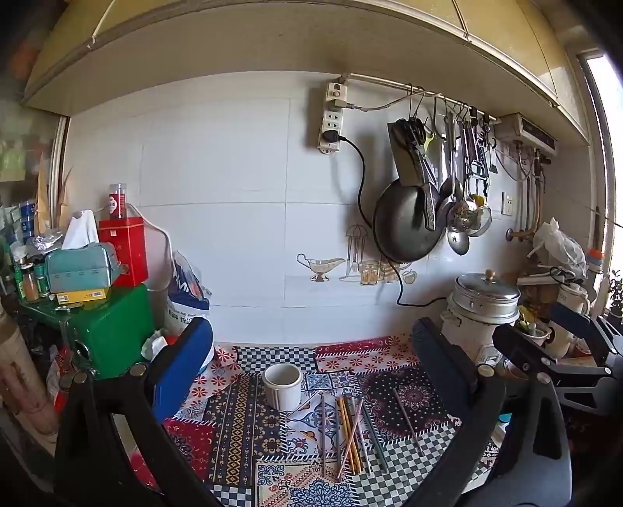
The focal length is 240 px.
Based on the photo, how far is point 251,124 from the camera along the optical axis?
55.6cm

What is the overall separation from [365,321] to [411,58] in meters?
0.745

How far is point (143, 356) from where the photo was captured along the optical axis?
1.587 feet

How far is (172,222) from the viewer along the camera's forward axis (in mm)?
585

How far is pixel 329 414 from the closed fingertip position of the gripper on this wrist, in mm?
485

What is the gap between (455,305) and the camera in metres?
0.596

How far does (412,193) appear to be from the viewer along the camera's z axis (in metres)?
0.547

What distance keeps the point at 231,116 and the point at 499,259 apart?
1051 mm

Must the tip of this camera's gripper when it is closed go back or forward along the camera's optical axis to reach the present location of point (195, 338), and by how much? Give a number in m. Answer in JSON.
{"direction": "back", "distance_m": 0.035}

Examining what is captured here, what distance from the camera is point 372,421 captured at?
438mm

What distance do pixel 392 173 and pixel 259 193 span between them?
0.369 metres

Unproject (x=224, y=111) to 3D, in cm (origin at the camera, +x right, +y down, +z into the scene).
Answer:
(-23.6, -37.6, 53.8)

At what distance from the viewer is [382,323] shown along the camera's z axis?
28.23 inches

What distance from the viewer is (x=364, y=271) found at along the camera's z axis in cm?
67.3

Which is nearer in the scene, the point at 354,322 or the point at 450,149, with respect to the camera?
the point at 450,149

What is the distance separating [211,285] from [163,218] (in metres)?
0.237

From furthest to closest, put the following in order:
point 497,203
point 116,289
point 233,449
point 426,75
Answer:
point 497,203 → point 116,289 → point 426,75 → point 233,449

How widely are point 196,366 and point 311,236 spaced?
21.84 inches

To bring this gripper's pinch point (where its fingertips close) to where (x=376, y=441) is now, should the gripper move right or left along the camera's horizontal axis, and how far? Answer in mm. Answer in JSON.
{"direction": "right", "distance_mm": 137}

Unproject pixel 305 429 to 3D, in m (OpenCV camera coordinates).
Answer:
(-0.015, 0.389, 0.418)

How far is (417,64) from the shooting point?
406mm

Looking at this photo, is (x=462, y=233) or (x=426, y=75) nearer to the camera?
(x=426, y=75)

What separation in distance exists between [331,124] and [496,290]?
63.2 centimetres

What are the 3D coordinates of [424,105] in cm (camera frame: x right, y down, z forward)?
(34.8, -45.0, 58.3)

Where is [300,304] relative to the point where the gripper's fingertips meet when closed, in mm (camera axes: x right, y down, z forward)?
(-34, 119, 543)

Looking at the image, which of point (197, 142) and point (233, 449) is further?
point (197, 142)

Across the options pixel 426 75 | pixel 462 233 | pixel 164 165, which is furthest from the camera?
pixel 462 233
